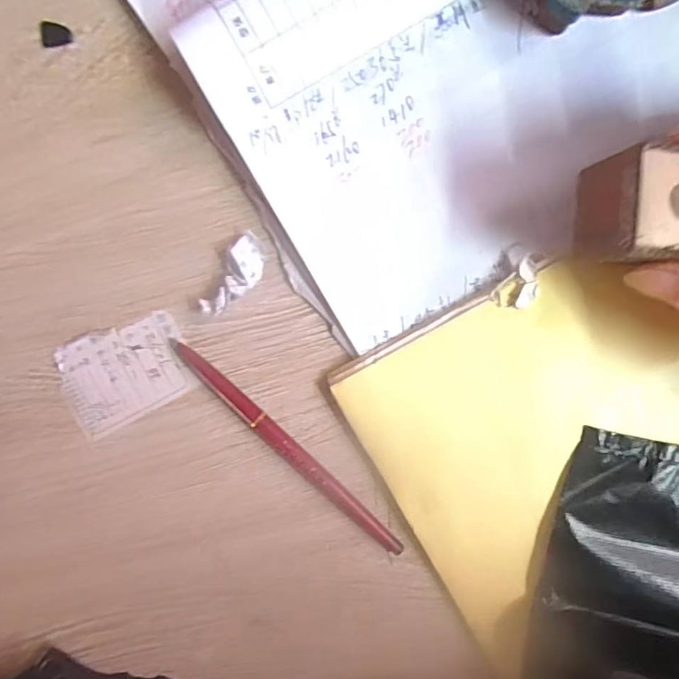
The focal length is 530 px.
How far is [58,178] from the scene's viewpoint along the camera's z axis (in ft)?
0.84

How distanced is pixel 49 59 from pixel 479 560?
0.30 m

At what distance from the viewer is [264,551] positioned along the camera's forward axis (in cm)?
26.3

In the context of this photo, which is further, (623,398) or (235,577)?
(235,577)

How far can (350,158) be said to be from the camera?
0.23m

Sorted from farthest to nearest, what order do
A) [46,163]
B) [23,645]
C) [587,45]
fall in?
[23,645] → [46,163] → [587,45]

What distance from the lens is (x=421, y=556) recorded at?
0.25m

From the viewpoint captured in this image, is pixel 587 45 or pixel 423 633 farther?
pixel 423 633

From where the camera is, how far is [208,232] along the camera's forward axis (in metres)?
0.25

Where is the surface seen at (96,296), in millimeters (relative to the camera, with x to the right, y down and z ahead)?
(-119, -21, 263)

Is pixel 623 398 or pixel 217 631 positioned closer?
pixel 623 398

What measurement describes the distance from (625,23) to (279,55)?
141mm

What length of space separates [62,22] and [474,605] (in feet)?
1.08

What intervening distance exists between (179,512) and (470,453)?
14.6cm

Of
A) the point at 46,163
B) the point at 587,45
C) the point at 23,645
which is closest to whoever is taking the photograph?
the point at 587,45

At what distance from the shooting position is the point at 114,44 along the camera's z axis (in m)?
0.25

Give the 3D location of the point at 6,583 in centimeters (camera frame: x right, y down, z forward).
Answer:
(-17.7, 13.0, 28.3)

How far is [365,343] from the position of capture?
243mm

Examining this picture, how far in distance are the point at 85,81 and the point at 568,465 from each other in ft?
0.92

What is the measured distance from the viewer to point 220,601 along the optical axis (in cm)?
26.9

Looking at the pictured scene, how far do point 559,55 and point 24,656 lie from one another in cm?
39.1

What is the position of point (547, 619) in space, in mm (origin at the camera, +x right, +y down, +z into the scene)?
(95, 128, 240)

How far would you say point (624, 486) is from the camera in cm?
23.4
